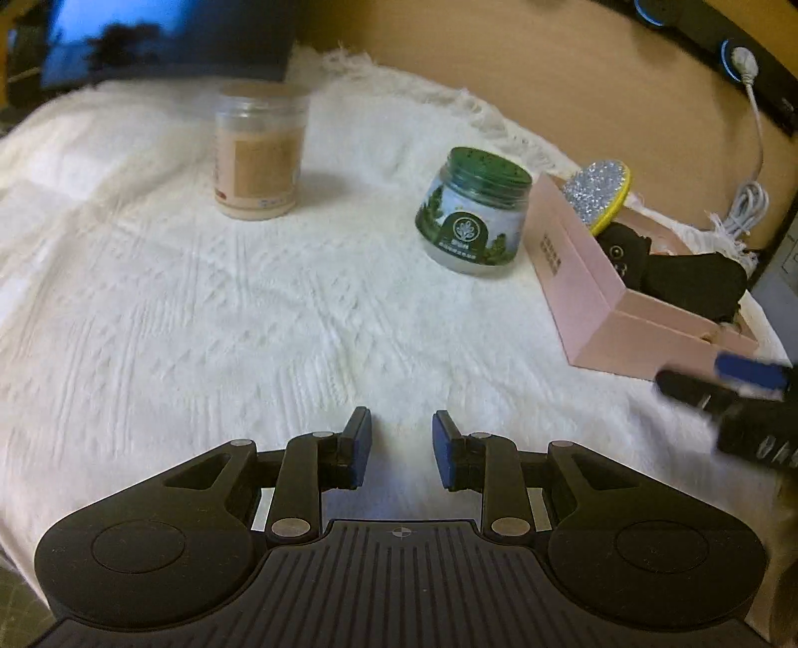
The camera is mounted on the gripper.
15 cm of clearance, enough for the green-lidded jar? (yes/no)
yes
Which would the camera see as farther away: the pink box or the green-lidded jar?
the green-lidded jar
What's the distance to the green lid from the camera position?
23 cm
